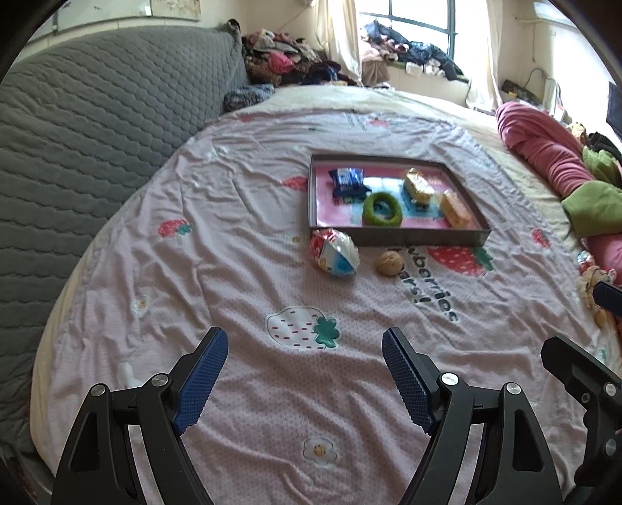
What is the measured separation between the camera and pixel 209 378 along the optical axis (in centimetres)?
9.0

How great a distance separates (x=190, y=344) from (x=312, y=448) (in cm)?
17.0

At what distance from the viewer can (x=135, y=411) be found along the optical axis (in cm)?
5.5

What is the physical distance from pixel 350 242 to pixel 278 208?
6.59 inches

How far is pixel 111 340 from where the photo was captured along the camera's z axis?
0.742 ft

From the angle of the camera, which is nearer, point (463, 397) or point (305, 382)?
point (463, 397)

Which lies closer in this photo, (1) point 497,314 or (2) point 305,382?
(2) point 305,382

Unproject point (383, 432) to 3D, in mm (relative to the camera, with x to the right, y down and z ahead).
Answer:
(69, 151, 172)

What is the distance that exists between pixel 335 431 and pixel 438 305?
188 mm

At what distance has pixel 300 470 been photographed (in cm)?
15.7

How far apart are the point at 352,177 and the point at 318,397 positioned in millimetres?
356

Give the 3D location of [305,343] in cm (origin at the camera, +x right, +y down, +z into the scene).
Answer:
(-0.2, 7.9, 24.0)

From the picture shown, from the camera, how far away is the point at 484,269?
0.29 m

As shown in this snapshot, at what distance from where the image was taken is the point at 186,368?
0.08 meters

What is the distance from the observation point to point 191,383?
0.241ft

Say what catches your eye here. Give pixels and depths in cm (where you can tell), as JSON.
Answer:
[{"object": "green fuzzy ring", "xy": [382, 209]}, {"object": "round foil-wrapped packet", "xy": [334, 251], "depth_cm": 27.4}, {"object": "blue snack packet", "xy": [347, 181], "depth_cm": 40.0}, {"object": "walnut", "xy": [390, 263], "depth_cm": 29.5}, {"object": "bed", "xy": [241, 272], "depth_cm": 30.1}, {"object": "shallow dark tray", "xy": [420, 236], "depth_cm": 32.4}]

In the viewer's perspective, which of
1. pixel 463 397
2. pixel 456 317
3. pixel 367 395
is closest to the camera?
pixel 463 397

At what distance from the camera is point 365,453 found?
162 mm
